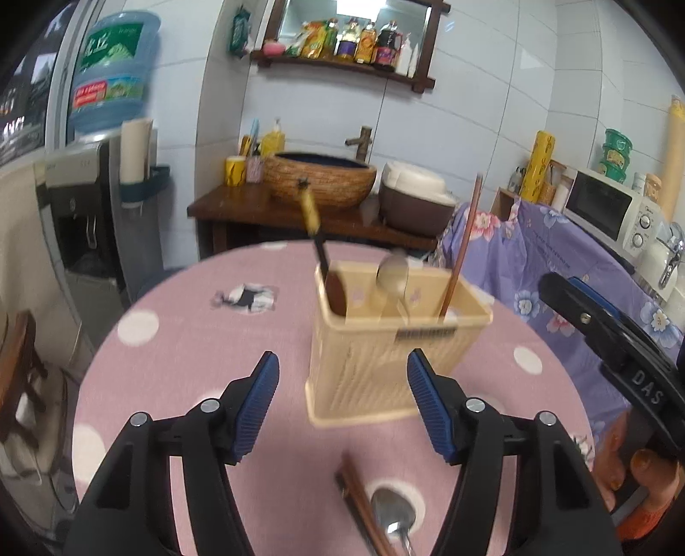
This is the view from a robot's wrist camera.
How far does the camera sit from the spot at column 271, row 434 (cm)? Format: JSON
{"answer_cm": 22.7}

From the camera's point of view, is the spot at column 449, row 305 more than 10 cm away? Format: JSON
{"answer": true}

Let me know the depth of the spot at column 264, row 128. (in cm) Format: JSON
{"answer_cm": 94.6}

depth from camera for the spot at column 320, row 486
(in cm) Format: JSON
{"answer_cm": 19.2}

